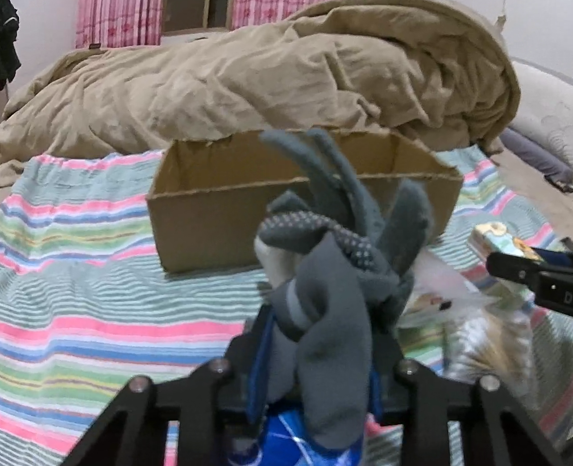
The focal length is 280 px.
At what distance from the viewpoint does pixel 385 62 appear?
374mm

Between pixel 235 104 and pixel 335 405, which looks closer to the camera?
pixel 335 405

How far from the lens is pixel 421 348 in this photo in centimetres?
15.2

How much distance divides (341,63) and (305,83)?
0.083 metres

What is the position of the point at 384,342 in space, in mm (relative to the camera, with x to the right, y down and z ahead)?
(35, 39, 88)

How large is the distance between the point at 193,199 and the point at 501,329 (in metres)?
0.214

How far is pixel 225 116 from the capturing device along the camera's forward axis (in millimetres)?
374

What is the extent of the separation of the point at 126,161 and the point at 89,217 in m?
0.100

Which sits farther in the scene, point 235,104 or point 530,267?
point 235,104

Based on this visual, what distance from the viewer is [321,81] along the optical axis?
0.367 m

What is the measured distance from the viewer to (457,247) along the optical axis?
0.789ft

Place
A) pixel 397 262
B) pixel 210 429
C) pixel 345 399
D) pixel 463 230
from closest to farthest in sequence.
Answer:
pixel 210 429
pixel 345 399
pixel 397 262
pixel 463 230

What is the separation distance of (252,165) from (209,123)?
15.7cm

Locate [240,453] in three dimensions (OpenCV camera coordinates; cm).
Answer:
(-2.2, 9.2, 8.7)

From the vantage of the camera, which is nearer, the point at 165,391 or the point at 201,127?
the point at 165,391

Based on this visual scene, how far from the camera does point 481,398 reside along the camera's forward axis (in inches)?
2.05

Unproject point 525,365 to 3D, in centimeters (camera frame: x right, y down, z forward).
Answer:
(15.8, 8.8, 11.4)

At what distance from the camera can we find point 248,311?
17.3 cm

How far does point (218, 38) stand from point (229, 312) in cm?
64.1

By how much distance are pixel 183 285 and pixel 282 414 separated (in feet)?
0.398

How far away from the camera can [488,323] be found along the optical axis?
0.131 meters

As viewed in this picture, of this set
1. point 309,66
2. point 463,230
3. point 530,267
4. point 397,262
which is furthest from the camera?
point 309,66

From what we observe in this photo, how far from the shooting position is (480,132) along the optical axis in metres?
0.537
